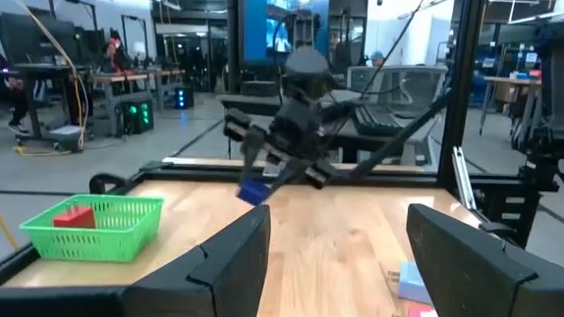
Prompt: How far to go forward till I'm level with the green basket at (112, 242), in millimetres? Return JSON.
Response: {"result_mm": 269}

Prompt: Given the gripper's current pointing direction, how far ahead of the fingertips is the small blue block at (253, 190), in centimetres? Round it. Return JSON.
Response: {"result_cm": 27}

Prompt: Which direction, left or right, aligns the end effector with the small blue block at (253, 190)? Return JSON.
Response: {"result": "left"}

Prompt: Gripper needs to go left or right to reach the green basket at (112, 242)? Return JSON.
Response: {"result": "left"}

